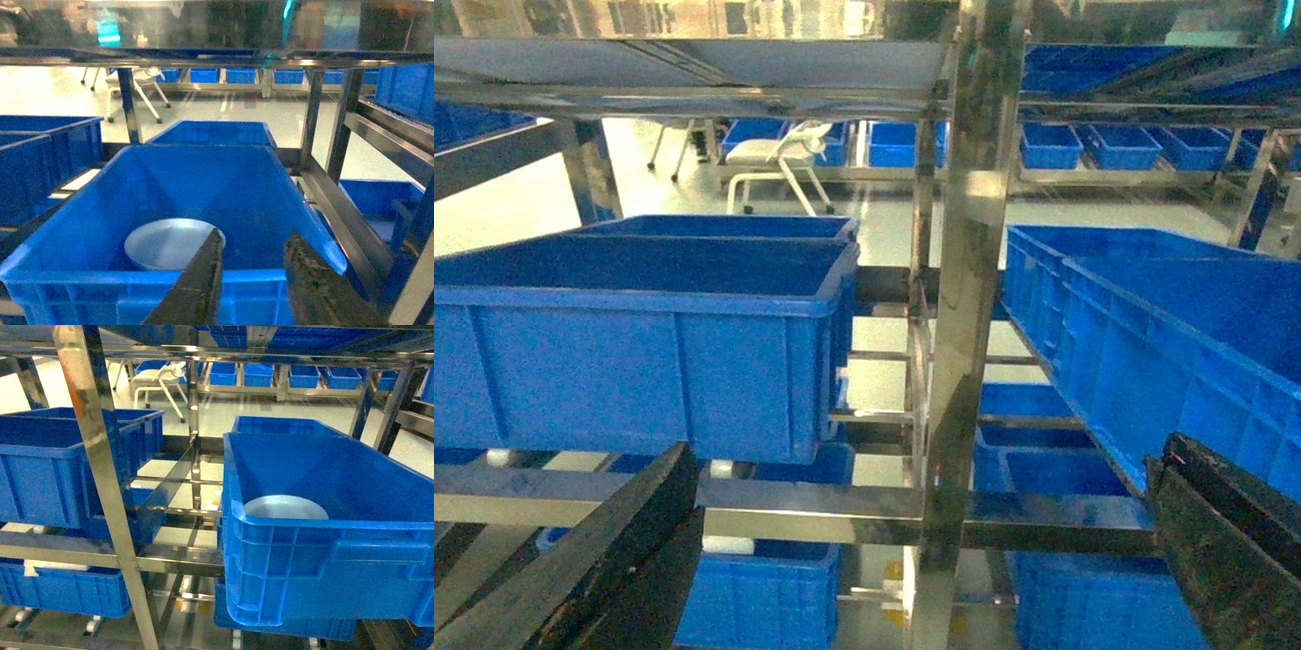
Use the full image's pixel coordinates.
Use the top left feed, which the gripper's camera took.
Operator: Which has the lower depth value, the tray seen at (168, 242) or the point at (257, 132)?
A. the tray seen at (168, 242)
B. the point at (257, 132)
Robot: A. the tray seen at (168, 242)
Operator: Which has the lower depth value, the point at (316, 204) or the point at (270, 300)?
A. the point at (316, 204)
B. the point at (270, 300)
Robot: B. the point at (270, 300)
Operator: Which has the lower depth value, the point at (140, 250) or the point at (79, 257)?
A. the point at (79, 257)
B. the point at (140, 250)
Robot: A. the point at (79, 257)
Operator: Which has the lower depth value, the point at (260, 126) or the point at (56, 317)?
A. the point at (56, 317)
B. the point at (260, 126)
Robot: A. the point at (56, 317)
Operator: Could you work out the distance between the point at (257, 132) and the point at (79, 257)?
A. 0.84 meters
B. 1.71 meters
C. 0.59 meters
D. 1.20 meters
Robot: A. 0.84 meters
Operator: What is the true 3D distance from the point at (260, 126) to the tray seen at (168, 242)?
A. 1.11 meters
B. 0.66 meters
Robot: B. 0.66 meters
